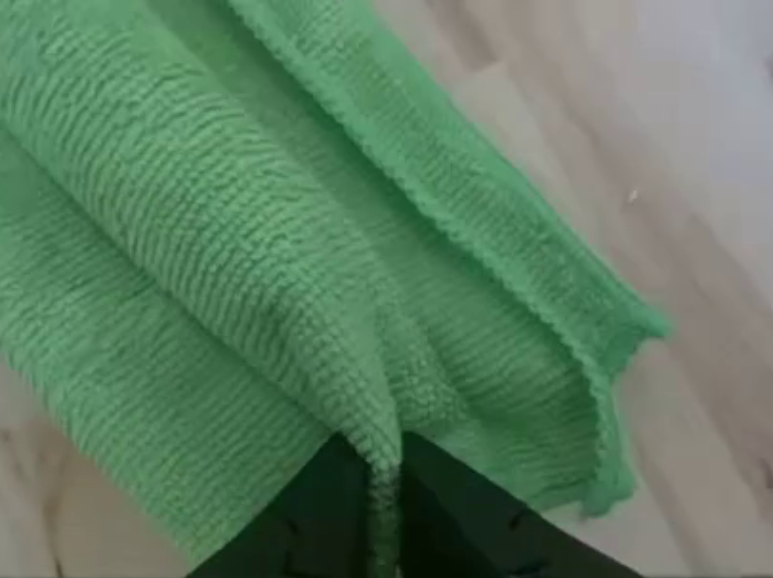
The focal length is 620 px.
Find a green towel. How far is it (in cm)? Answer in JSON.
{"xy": [184, 180], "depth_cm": 10.8}
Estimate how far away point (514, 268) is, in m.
0.120
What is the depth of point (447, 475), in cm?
8.5
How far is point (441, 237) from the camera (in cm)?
12.1
